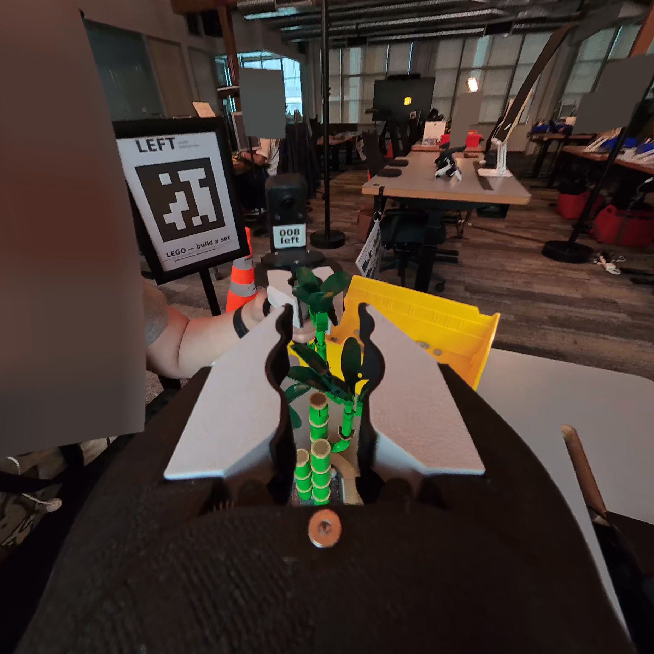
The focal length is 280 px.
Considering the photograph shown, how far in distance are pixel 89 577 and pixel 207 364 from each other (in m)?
0.44

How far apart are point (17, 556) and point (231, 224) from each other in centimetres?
66.5

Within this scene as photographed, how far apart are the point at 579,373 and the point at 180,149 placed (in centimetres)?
86.8

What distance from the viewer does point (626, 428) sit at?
0.41m

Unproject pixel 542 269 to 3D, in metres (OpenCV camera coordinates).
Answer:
(1.839, -0.490, 2.411)

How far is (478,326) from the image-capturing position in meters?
0.49

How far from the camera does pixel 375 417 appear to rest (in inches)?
2.95

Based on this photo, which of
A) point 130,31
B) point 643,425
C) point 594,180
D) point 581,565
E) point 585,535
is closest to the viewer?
point 581,565

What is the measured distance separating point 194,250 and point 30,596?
616mm

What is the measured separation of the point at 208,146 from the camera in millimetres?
617

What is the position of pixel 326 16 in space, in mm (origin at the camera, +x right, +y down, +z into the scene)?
(-1, -2182, 2025)

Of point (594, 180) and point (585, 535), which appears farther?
point (594, 180)

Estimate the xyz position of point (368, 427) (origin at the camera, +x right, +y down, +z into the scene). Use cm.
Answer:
(1.1, 2.6, 7.3)

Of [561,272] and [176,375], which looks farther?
[561,272]

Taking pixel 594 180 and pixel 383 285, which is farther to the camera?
pixel 594 180

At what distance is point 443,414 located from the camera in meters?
0.08

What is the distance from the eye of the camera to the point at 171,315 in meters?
0.48

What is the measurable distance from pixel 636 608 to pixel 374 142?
2.13m

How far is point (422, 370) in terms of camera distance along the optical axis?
9.1 cm

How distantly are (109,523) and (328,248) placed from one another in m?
2.94

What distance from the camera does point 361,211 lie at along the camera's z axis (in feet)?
9.56

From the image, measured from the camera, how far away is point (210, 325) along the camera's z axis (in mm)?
469

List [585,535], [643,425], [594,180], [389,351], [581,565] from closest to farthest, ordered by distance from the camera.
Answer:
[581,565] < [389,351] < [585,535] < [643,425] < [594,180]
